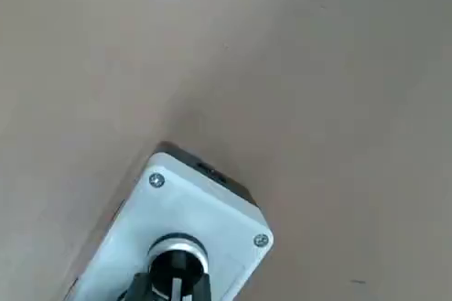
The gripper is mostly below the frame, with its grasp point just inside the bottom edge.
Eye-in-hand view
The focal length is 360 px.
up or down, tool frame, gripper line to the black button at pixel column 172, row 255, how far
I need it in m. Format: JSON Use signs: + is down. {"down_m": -0.014}
